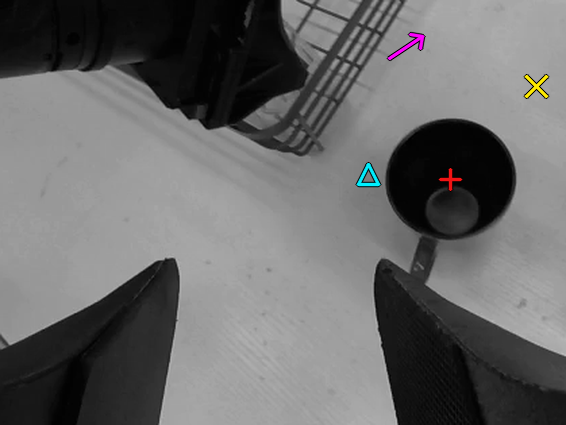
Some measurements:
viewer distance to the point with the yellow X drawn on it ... 14 in
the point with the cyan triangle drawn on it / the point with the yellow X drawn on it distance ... 5 in
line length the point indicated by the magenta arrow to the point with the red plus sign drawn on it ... 5 in
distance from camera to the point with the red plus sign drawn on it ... 14 in
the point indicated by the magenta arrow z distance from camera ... 15 in
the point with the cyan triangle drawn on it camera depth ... 15 in
